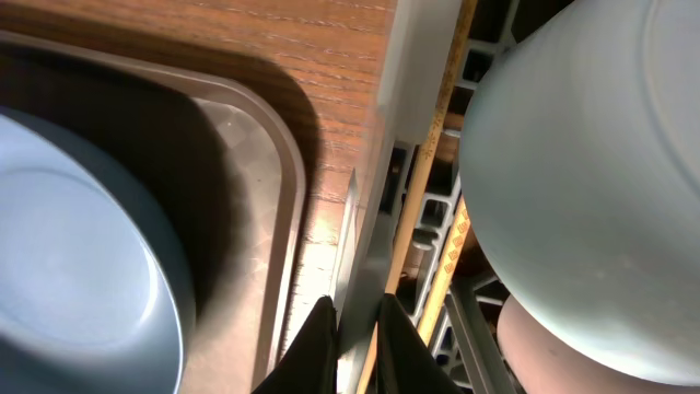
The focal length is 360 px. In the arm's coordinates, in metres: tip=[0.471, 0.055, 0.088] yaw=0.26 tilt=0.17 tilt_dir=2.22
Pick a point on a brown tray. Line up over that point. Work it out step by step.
Brown tray: pixel (195, 135)
Going straight down, the gripper lands at: (346, 325)
Error right in the picture ≈ -0.086 m
Error up in the picture ≈ 0.039 m
Picture right, in the arm's axes = (cos(yaw), sin(yaw)) = (cos(0.26), sin(0.26)) = (0.966, 0.257)
Picture up, in the arm's axes = (-sin(yaw), cos(yaw)) = (-0.257, 0.966)
Move = error right · picture right + error up · picture up = -0.086 · (0.966, 0.257) + 0.039 · (-0.257, 0.966) = (-0.093, 0.016) m
Goal = tip + move = (0.471, 0.055) + (-0.093, 0.016) = (0.378, 0.071) m
Distance to move = √((-0.093)² + 0.016²) = 0.094 m
Lined up before the move (within 0.02 m)? 0.094 ≥ 0.02, so no
